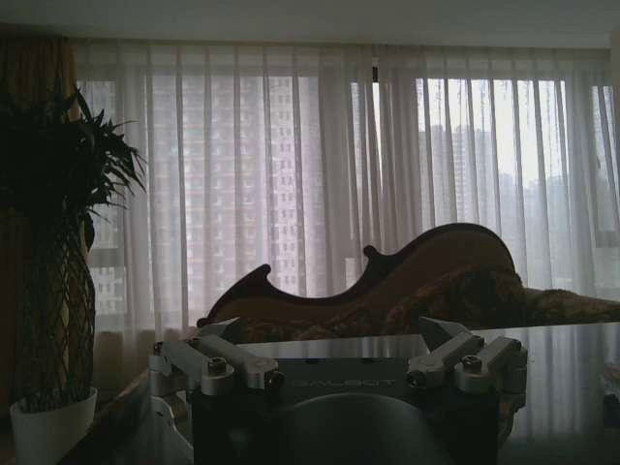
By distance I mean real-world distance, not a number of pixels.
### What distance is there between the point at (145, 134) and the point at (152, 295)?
about 104.3 centimetres

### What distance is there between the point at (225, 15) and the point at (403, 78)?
about 127.2 centimetres

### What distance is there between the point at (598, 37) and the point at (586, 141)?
about 70.8 centimetres

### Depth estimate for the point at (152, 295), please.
about 242.7 centimetres

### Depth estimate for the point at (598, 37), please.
about 243.0 centimetres

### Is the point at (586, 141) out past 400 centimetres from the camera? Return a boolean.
false

